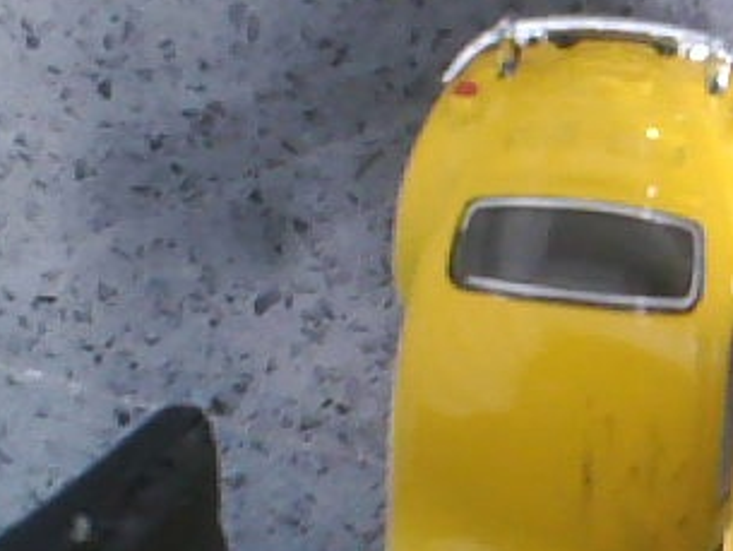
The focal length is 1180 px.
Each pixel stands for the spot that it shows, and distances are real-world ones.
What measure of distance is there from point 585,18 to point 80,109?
7.1 centimetres

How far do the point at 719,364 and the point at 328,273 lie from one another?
6.4cm

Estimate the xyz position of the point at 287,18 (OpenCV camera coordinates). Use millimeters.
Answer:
(-10, -33, 151)

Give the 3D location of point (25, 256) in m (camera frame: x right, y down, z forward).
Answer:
(-0.046, -0.003, 0.171)

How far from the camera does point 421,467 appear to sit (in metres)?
0.115

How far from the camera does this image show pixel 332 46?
0.150 meters

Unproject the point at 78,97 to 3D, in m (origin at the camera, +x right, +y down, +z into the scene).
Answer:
(-0.038, -0.024, 0.163)

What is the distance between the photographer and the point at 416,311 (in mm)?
116

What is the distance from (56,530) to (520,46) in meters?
0.067

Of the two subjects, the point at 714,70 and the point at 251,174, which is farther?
the point at 251,174

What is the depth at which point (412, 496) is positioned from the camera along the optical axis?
117 mm

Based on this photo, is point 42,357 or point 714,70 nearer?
point 714,70

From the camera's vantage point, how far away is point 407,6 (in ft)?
0.479

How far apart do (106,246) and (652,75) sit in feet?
0.273

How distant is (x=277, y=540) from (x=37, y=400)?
3.9 cm

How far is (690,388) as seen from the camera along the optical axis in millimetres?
106

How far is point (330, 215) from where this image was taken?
6.13 inches

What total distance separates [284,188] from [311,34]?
0.020 meters

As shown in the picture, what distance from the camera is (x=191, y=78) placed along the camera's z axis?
0.157m

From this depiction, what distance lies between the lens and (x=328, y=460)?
0.539 feet
